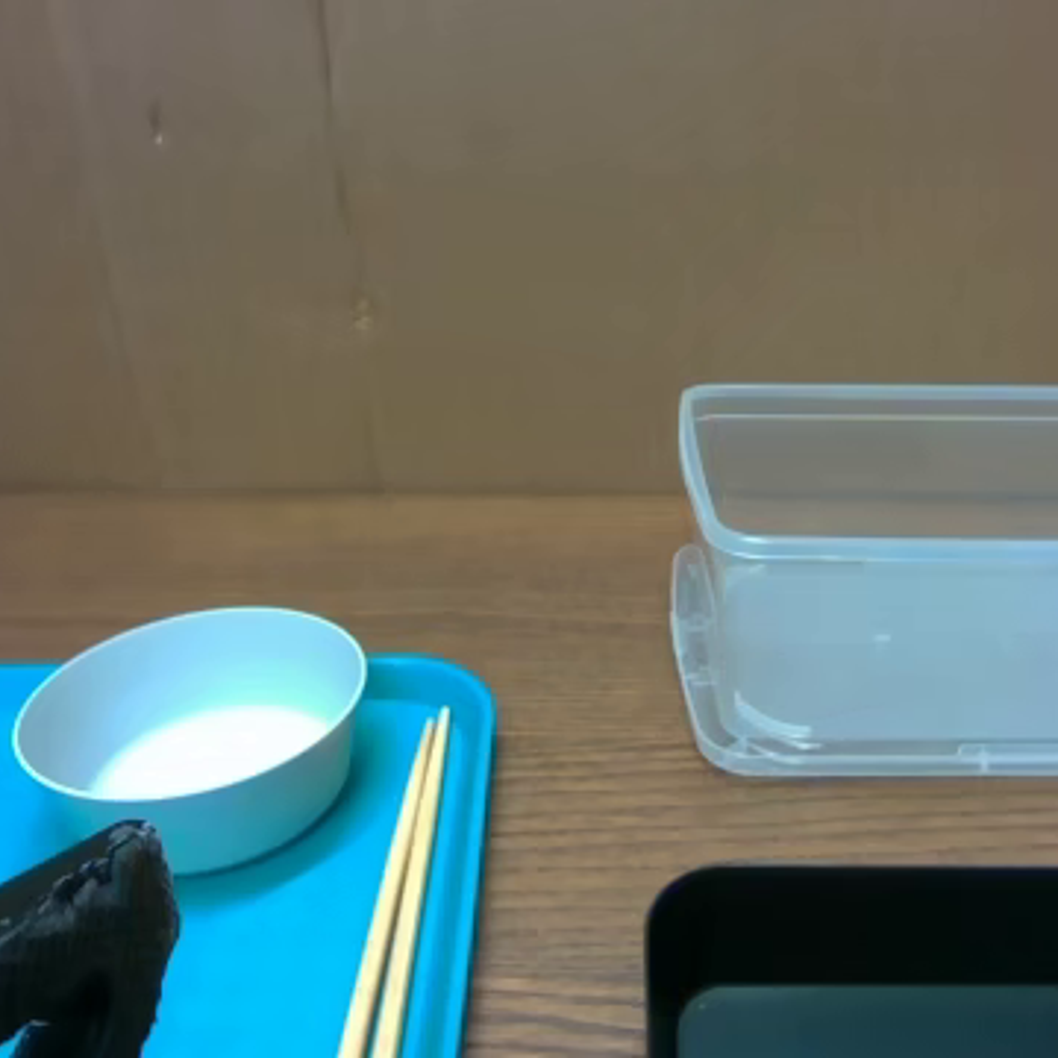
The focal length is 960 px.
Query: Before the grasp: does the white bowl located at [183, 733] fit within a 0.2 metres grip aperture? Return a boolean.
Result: True
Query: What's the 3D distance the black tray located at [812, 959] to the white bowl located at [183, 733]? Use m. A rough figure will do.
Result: ~0.27 metres
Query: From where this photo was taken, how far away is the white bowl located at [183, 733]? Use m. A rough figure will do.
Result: ~0.39 metres
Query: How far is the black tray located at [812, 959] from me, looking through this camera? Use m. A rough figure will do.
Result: ~0.29 metres
